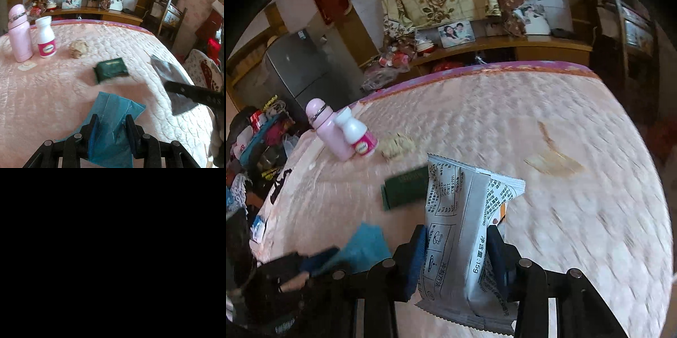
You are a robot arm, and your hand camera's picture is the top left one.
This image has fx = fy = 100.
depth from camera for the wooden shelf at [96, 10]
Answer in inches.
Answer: I'd estimate 35.5 in.
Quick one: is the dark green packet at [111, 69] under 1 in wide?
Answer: No
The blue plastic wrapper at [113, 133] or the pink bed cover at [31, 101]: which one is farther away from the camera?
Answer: My answer is the pink bed cover.
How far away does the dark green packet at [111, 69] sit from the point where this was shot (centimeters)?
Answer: Roughly 20.1 cm.
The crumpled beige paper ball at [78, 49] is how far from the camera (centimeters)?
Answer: It's about 21.0 cm away.
